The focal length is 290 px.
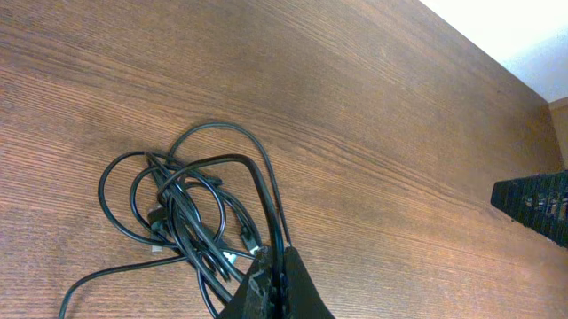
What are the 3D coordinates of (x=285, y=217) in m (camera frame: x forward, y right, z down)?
(0.296, 0.001, 0.059)

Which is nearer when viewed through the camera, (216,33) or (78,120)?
(78,120)

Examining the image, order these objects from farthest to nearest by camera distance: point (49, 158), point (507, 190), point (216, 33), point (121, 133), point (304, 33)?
point (304, 33), point (216, 33), point (121, 133), point (49, 158), point (507, 190)

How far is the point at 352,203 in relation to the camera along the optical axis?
1.143 feet

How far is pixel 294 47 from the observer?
365mm

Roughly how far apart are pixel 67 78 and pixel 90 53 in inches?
1.18

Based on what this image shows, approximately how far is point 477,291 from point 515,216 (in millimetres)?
349

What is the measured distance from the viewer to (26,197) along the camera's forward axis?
0.196 meters

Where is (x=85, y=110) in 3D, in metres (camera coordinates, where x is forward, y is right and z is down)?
(0.228, -0.159, -0.040)

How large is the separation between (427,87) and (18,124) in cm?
55.0

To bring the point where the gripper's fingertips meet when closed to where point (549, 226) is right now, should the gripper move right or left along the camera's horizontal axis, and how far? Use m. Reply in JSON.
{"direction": "right", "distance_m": 0.145}

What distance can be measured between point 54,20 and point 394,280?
0.432m

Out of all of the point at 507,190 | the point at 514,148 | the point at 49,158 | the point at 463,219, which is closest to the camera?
the point at 507,190

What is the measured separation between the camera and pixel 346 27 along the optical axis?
433 millimetres

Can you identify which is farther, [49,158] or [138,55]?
[138,55]

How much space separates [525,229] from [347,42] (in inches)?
20.34

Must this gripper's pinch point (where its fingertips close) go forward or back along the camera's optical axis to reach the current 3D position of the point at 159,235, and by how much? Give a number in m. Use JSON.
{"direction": "forward", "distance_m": 0.134}

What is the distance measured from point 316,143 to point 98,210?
227 mm

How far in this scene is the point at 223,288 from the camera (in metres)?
0.233

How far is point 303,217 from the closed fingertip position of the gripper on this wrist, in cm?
21.5

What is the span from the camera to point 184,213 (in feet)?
0.762

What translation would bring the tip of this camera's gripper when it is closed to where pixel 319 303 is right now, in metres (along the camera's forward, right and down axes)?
(-0.034, 0.008, -0.003)

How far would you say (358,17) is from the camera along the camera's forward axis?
456 mm

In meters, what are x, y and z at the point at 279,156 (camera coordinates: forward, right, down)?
(0.311, -0.006, -0.004)

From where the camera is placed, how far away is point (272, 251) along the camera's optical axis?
87 millimetres

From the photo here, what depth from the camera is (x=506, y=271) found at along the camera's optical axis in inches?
19.27

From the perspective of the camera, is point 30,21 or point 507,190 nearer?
point 507,190
